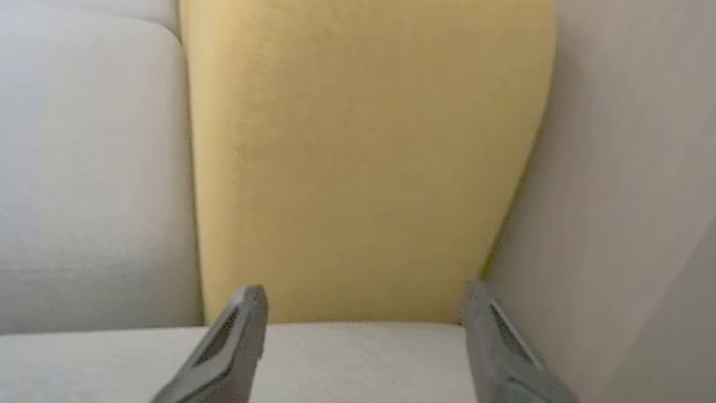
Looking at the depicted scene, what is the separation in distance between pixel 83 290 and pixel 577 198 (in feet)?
1.581

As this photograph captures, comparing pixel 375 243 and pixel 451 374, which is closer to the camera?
pixel 451 374

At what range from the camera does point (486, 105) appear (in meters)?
0.434

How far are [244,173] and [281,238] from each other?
0.070 metres

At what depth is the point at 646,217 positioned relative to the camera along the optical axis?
391mm

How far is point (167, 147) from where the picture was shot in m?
0.723

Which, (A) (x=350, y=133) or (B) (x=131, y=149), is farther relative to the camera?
(B) (x=131, y=149)

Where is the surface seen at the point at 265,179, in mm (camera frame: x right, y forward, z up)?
(-79, 422, 18)

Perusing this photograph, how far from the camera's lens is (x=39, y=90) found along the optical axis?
0.737 metres

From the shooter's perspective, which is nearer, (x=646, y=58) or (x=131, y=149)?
(x=646, y=58)

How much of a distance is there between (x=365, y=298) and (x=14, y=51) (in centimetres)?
78.9

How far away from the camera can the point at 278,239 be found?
1.480 feet

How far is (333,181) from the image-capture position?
0.431 m

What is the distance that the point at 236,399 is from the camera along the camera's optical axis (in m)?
0.081

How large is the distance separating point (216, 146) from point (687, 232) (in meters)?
0.391

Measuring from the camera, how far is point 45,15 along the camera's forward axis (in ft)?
3.749

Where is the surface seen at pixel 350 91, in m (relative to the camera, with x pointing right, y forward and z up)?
(-0.006, 0.397, 0.086)

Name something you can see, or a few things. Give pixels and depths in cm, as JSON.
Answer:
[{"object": "beige wall", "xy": [713, 64], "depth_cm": 35.1}, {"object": "yellow cushion", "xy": [357, 93], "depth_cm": 39.9}]
